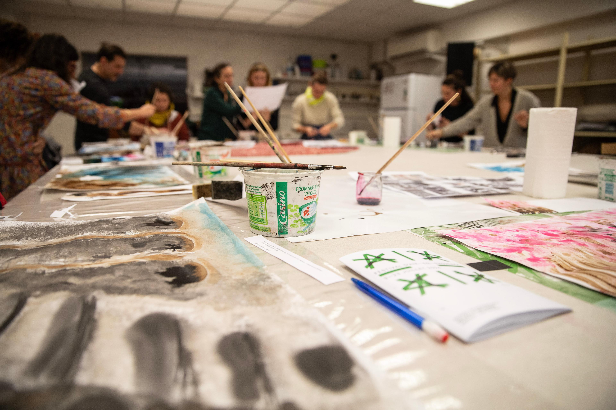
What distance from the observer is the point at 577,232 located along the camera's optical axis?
65 centimetres

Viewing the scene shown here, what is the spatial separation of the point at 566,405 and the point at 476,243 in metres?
0.36

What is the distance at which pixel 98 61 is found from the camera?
2748 millimetres

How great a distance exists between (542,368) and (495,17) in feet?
19.0

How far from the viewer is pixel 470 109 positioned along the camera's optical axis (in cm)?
354

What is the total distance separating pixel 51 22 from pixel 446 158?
18.8 feet

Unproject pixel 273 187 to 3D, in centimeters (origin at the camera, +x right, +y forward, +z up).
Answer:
(-6, 60, 3)

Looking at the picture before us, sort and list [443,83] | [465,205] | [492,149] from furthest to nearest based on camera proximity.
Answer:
[443,83]
[492,149]
[465,205]

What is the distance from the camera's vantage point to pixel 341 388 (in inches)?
11.0

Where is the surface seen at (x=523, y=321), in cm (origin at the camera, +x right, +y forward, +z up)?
(22, 37, -12)

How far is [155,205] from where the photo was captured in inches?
35.1

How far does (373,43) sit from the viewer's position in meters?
6.92

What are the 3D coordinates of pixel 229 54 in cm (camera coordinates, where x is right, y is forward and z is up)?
(-132, 596, 254)

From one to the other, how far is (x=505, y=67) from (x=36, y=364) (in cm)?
307

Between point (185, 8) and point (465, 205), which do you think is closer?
point (465, 205)

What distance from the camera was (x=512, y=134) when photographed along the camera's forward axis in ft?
8.57

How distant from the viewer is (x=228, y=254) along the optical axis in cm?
54

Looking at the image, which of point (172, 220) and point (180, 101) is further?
point (180, 101)

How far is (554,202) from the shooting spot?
90 cm

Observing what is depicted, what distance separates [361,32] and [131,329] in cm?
657

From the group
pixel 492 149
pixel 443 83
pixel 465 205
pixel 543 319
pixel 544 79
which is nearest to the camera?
pixel 543 319

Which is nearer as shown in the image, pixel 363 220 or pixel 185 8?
pixel 363 220

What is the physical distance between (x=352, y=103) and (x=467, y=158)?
5.43m
